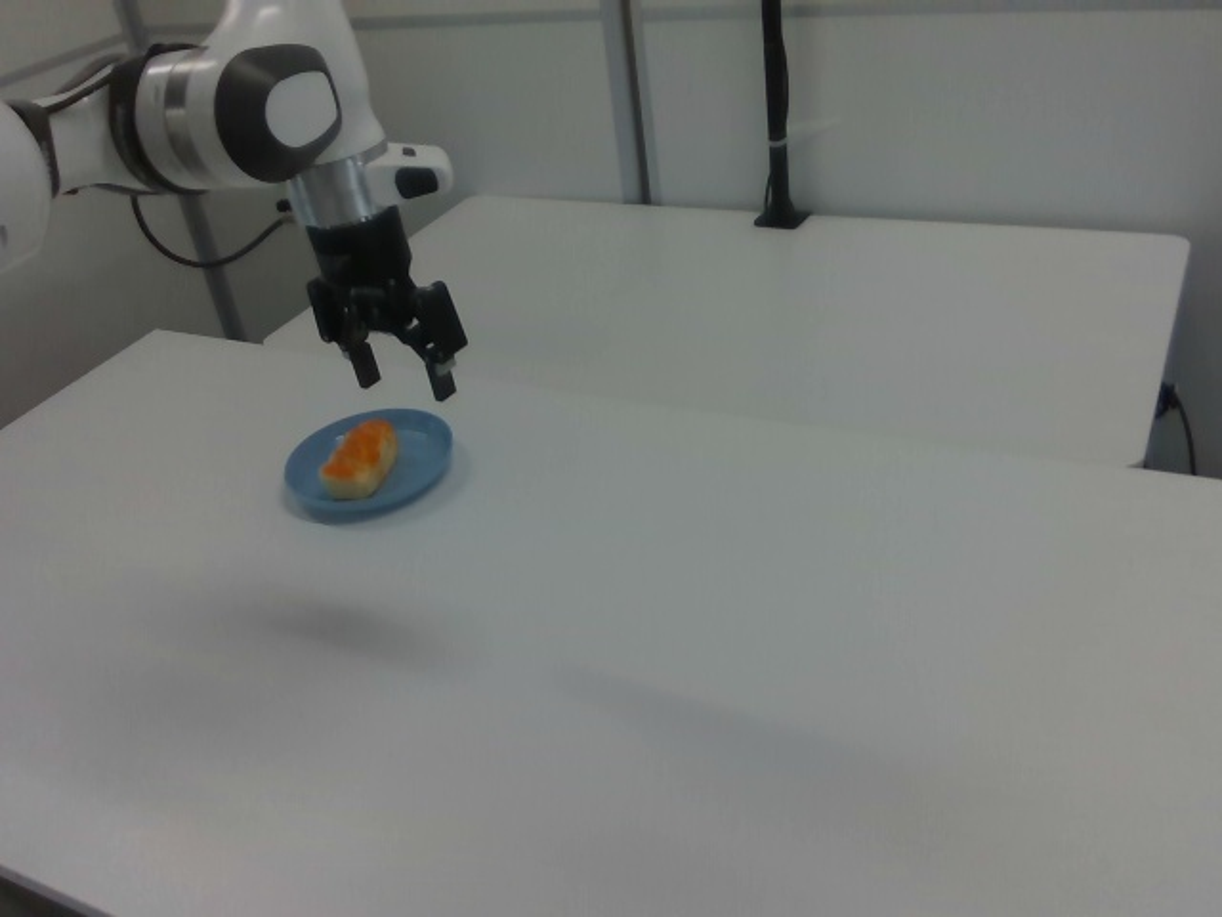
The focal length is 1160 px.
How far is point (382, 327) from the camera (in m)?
0.978
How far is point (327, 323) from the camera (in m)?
1.016
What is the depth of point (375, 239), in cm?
91.9
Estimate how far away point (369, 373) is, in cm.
104.2
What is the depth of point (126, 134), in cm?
80.5
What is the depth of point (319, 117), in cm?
81.8
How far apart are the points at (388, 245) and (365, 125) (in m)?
0.095
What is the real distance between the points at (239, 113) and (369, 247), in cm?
17.0
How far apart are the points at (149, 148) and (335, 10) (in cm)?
17.0
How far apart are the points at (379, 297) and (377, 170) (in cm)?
11.1
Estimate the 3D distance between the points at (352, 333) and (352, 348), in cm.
3.0
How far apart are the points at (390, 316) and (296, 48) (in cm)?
22.5
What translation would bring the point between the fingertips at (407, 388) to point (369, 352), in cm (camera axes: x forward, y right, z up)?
1.5, -3.7, 3.3
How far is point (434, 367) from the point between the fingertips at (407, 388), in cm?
5.9
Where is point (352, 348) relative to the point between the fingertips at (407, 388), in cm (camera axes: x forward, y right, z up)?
0.1, -4.9, 3.6
